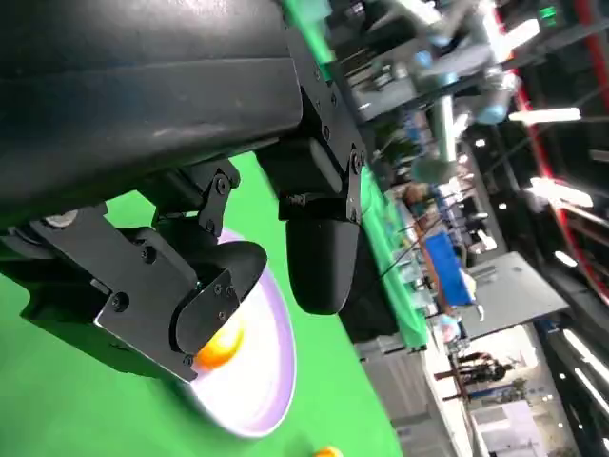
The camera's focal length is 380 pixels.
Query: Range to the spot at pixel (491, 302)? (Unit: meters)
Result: 1.44
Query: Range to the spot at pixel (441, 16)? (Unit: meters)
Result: 1.68
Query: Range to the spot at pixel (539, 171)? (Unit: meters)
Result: 5.32
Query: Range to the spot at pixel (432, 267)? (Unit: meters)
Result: 1.18
